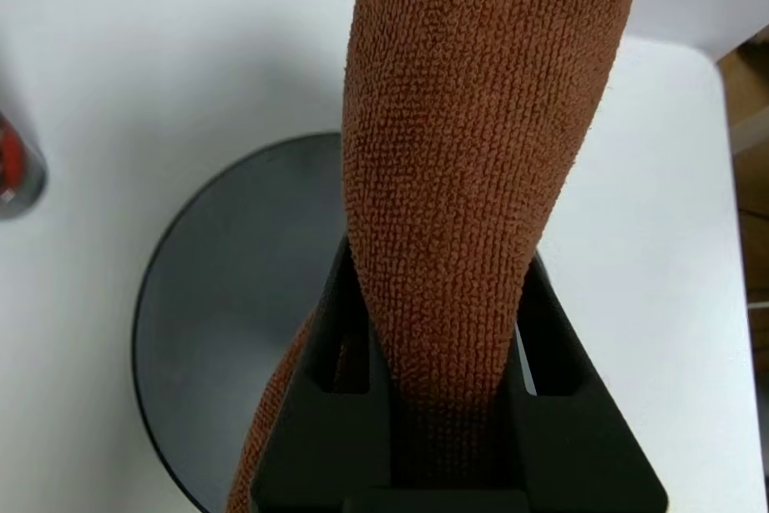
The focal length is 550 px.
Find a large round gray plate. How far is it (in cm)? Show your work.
Position in the image: (238, 268)
Endpoints: (158, 454), (295, 139)
Span in pixels = √((295 - 158)² + (454 - 139)²) = 344 px
Physical span ≈ 17.8 cm
Distance = focal length × physical span / span in pixels = 550 × 17.8 / 344 = 28.5 cm
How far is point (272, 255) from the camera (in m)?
0.30
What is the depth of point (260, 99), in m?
0.33
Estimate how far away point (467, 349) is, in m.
0.09
